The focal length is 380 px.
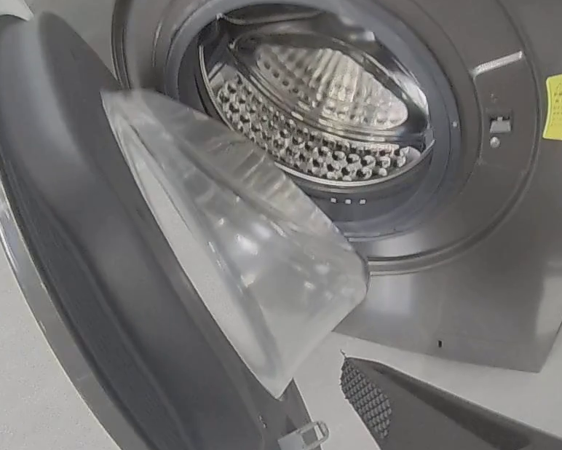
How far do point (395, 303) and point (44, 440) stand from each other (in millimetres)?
819

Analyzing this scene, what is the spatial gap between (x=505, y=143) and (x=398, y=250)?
19.5cm

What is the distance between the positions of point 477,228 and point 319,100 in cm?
38.2

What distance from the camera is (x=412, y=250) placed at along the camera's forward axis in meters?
0.461

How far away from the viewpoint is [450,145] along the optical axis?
0.334 m

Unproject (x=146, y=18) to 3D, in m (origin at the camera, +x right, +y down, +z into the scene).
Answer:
(-0.130, -0.216, 0.340)

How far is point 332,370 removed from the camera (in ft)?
2.275

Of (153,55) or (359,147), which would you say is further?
(359,147)

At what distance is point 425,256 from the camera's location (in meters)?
0.459

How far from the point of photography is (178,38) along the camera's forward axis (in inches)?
13.59

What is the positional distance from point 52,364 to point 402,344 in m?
0.861

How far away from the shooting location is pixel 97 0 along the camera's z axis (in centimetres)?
32.8

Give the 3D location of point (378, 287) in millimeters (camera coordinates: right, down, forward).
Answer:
(138, 88, 548)

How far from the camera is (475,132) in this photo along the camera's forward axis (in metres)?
0.315

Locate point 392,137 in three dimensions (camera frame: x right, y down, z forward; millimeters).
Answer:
(200, -148, 676)

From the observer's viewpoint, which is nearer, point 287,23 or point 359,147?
point 287,23

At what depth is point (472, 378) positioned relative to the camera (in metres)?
0.602

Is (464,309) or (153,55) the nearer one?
(153,55)

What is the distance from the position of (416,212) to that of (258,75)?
16.60 inches

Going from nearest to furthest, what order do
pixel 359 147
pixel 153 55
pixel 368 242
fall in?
pixel 153 55
pixel 368 242
pixel 359 147

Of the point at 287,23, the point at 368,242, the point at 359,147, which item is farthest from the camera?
the point at 359,147

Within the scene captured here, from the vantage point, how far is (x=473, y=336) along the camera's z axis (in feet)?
1.774

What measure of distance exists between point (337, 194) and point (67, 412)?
79.4cm
